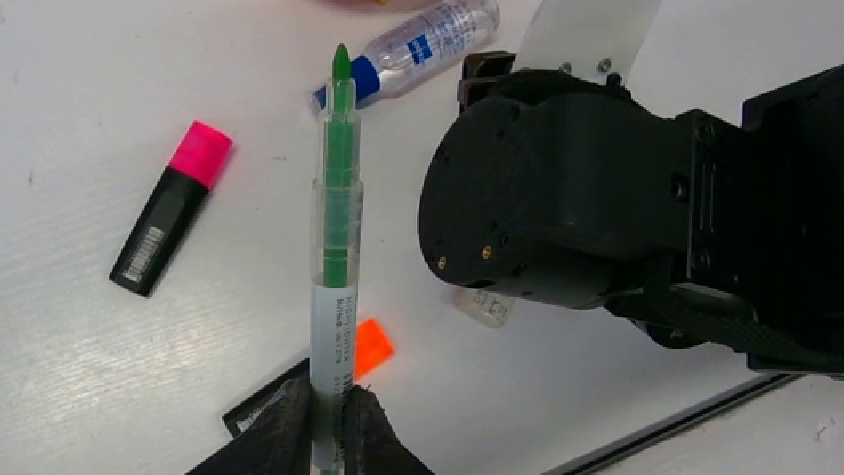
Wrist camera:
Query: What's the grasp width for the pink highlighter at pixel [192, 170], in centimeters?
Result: 2.6 centimeters
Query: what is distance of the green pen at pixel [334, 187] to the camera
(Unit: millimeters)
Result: 116 millimeters
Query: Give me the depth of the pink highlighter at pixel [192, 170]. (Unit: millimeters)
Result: 355 millimeters
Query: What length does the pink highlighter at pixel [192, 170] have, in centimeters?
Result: 10.3 centimeters
